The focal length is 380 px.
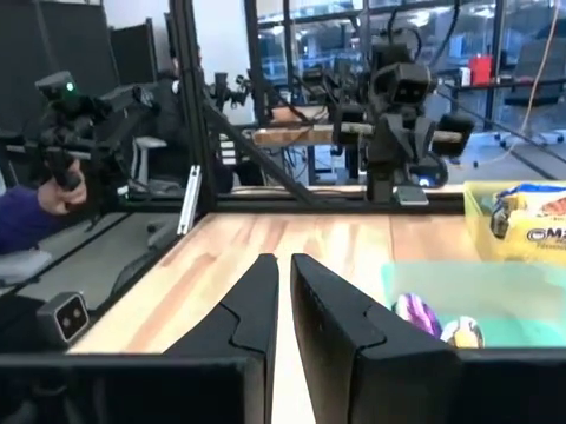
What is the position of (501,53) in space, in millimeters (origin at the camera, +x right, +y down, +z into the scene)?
(1988, -1449, 3636)

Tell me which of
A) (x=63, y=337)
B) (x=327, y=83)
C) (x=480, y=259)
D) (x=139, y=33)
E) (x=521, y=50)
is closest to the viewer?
(x=63, y=337)

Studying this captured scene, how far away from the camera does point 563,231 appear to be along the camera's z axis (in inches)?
17.40

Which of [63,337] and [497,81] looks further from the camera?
[497,81]

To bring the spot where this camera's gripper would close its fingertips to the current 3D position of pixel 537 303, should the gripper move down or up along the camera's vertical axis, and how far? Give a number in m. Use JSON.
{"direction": "down", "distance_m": 0.080}

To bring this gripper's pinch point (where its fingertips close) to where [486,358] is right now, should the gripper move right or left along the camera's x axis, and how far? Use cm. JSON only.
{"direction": "right", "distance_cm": 1.6}

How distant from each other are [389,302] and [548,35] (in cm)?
418.9

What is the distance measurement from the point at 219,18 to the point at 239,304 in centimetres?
361.4

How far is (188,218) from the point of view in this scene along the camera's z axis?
0.742 metres

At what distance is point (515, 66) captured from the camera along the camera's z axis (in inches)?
141.74

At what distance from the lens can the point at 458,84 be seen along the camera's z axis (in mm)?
3517

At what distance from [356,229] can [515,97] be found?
12.299 ft

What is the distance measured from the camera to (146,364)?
33mm

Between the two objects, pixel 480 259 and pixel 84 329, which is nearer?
pixel 84 329

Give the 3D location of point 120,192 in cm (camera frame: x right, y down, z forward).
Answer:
(-38.4, -4.6, 88.4)

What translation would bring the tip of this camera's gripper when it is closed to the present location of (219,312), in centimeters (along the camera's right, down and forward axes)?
(-1.4, 0.1, -3.9)

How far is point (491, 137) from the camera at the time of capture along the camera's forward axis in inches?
151.25

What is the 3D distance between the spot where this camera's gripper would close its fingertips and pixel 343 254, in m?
0.509

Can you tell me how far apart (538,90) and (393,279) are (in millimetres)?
4072

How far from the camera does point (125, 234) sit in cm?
270.8

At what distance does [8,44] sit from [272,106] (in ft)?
5.605

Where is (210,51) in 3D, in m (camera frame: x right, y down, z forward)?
(-0.631, -1.392, 3.276)

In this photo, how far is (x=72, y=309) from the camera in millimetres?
433

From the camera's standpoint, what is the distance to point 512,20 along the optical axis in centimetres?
356.0

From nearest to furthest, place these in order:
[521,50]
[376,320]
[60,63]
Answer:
1. [376,320]
2. [60,63]
3. [521,50]

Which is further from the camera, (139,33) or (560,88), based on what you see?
(560,88)

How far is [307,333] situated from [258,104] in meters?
1.961
